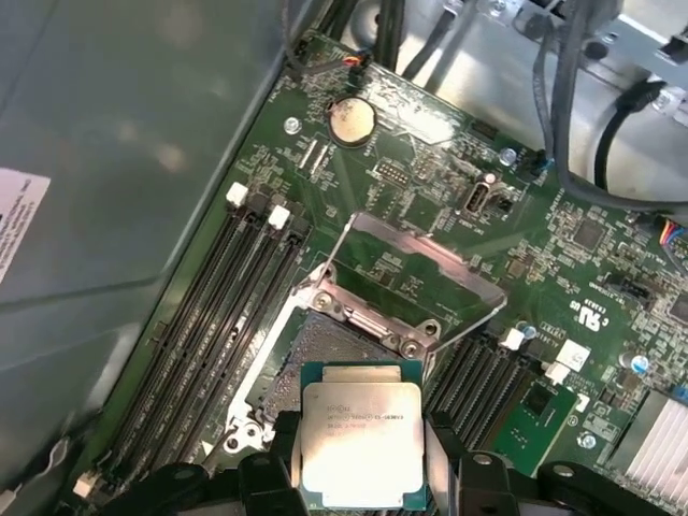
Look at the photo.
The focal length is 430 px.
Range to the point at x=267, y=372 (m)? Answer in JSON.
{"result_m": 0.201}
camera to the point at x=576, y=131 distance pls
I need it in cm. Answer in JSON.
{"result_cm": 21.0}
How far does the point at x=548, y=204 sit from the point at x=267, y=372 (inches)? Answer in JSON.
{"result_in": 6.1}
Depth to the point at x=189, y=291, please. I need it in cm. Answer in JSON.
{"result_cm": 19.7}
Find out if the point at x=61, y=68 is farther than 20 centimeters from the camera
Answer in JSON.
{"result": false}
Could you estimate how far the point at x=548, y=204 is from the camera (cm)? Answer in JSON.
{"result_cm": 19.9}
